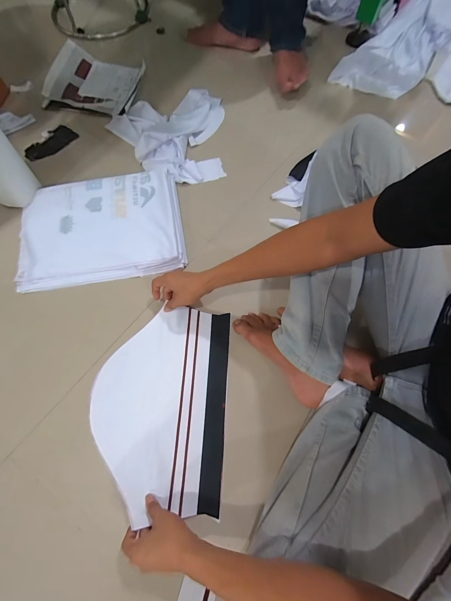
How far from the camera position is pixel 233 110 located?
843 mm

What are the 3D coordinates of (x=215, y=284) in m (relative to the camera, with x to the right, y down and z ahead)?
(-0.019, -0.030, 0.514)

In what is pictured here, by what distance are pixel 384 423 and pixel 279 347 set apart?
0.642 ft

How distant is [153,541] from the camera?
1.297ft

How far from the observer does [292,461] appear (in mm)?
456

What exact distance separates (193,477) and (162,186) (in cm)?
65.8

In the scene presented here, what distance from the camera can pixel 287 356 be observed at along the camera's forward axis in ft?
1.587

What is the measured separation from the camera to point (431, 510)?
37.6cm

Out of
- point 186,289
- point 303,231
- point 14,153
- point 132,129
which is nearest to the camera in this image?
point 303,231

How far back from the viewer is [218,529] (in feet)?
1.564

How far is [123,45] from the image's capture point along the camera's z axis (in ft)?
3.336

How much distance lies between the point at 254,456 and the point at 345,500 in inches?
7.17

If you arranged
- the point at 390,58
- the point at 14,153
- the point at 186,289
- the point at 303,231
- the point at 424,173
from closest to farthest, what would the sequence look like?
1. the point at 424,173
2. the point at 303,231
3. the point at 186,289
4. the point at 14,153
5. the point at 390,58

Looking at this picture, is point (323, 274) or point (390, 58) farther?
point (390, 58)

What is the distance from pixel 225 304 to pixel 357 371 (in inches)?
11.73

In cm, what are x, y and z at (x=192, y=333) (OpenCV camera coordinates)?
(-7.3, 7.3, 60.5)

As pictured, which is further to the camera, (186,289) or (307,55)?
(307,55)

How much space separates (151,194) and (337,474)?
2.318 ft

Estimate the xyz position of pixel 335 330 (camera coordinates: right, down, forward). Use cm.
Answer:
(18.7, 5.1, 46.2)

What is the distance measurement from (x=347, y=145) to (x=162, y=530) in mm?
641

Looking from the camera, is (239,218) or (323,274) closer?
(323,274)

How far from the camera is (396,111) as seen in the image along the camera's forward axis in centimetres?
91.1

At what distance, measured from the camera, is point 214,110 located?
83.2cm
